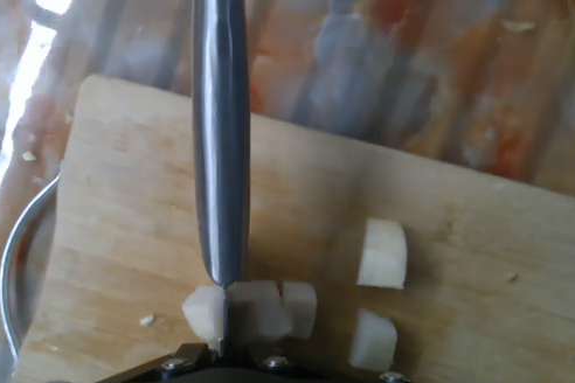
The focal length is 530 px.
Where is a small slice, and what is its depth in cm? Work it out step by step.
Location: (374, 340)
Endpoints: (368, 369), (380, 316)
Apparent size = sqrt((380 - 368)**2 + (369 - 316)**2) = 54 px
Physical size ~ 2.7 cm
Depth = focal length * physical size / apparent size = 530 * 2.7 / 54 = 26.5 cm
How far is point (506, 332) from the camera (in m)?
0.265
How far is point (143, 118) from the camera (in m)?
0.283
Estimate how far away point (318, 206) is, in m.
0.274
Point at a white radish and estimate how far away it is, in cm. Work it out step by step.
Location: (385, 250)
Endpoints: (362, 250), (406, 258)
Apparent size = sqrt((406 - 362)**2 + (258 - 250)**2) = 45 px
Physical size ~ 2.0 cm
Depth = focal length * physical size / apparent size = 530 * 2.0 / 45 = 23.6 cm
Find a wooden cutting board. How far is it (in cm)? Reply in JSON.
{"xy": [501, 352], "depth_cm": 26.6}
